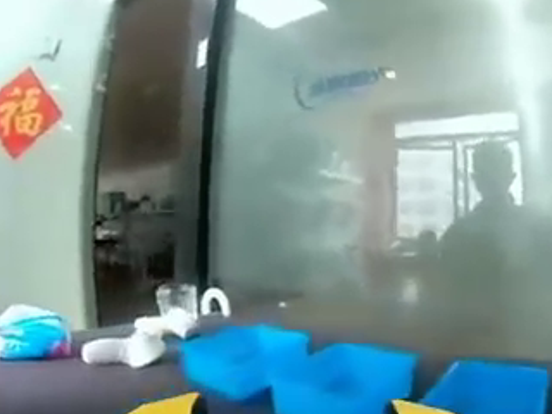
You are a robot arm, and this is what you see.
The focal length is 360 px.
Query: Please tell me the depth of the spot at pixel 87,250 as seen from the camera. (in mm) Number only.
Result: 1603
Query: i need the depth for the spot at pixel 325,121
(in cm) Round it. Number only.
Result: 76
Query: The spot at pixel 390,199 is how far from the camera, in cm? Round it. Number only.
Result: 66
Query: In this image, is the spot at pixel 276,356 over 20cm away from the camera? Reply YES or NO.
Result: YES.
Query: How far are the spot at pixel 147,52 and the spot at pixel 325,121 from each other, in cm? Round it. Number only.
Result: 105
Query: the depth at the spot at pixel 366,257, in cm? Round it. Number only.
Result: 69
